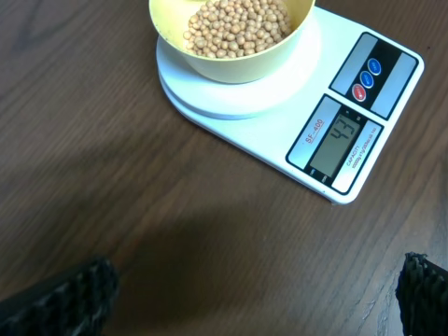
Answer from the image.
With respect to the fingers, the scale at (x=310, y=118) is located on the right.
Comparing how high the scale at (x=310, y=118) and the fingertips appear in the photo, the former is higher.
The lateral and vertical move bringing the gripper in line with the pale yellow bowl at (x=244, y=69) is 10 mm to the left and 41 mm up.
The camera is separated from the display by 243 mm.
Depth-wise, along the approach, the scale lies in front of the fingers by 169 mm.
